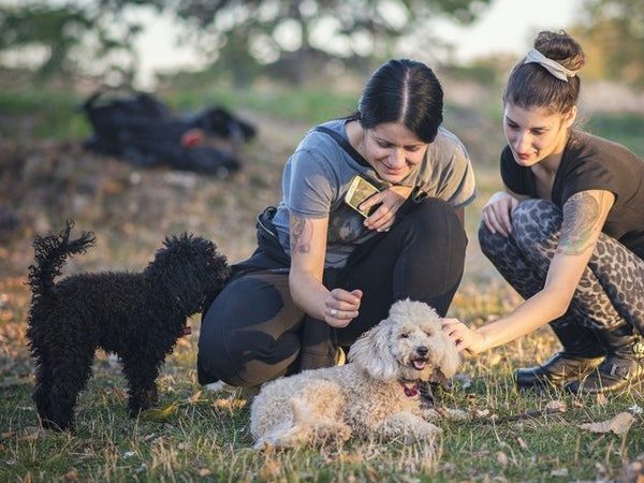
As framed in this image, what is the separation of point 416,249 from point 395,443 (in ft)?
3.40

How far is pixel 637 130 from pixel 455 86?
22.0ft

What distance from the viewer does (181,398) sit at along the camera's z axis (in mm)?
4940

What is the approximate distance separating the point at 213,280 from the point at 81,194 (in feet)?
28.7

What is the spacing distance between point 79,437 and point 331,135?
2039mm

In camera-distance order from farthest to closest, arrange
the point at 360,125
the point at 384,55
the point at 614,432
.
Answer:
1. the point at 384,55
2. the point at 360,125
3. the point at 614,432

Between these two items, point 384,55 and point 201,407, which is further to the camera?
point 384,55

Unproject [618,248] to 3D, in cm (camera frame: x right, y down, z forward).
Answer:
(159, 4, 436)

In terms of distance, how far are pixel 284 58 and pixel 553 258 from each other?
24587 mm

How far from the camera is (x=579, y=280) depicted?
4247 mm

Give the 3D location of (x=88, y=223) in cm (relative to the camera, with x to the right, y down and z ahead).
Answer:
(-348, -26, 1247)

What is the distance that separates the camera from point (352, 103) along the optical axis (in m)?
20.5

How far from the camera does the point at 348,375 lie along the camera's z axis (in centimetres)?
403

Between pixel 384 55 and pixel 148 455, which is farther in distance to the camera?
pixel 384 55

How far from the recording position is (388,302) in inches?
180

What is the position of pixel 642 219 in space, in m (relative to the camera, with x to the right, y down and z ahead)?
(1.75, -0.12, 4.45)

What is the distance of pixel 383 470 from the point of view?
11.2 ft

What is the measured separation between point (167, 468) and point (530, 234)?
2268 mm

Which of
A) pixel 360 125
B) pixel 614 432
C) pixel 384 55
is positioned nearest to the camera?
pixel 614 432

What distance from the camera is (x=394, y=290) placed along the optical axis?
14.3 feet

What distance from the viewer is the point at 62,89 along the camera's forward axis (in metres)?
23.5

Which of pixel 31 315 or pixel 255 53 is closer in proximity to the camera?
pixel 31 315

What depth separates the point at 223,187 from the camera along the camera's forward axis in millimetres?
14054
